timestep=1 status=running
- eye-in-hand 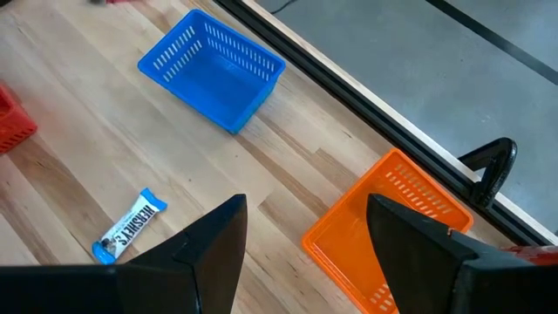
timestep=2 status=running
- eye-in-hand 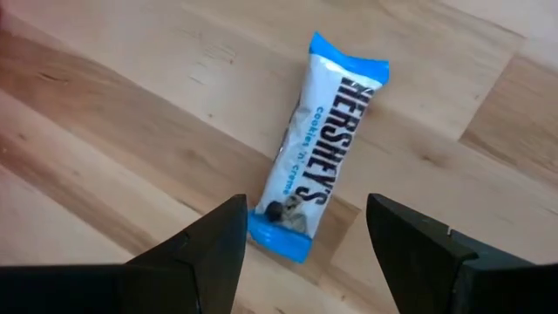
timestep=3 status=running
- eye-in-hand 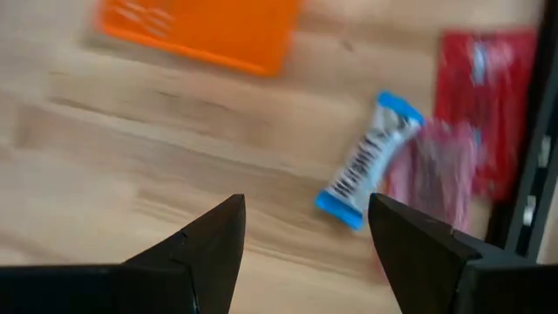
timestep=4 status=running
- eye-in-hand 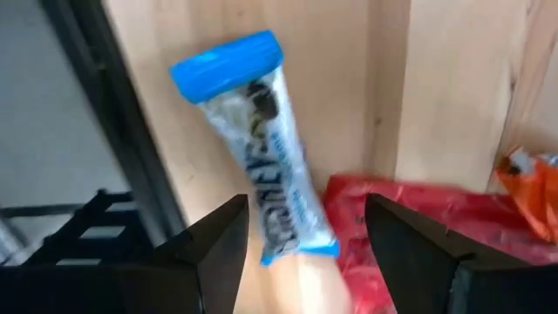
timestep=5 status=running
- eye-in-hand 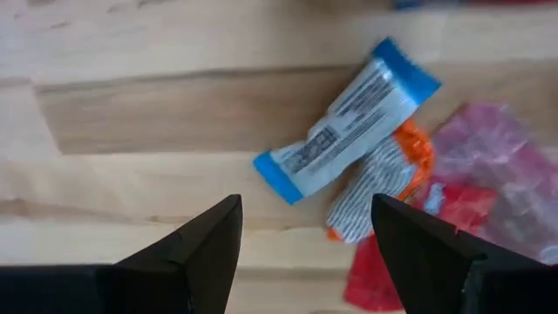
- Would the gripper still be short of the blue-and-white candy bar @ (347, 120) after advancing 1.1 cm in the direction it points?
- yes
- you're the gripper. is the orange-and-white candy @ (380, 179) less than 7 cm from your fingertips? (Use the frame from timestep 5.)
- yes
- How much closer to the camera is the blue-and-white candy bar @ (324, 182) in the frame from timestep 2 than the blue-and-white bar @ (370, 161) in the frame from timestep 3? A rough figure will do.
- 7 cm
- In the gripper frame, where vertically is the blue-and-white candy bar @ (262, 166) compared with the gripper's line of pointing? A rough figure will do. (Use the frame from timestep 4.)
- up by 2 cm
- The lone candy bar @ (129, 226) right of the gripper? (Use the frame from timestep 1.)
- no
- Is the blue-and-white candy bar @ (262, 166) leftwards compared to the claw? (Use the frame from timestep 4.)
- yes
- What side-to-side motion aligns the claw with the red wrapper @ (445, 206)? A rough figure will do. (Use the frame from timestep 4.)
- right by 5 cm
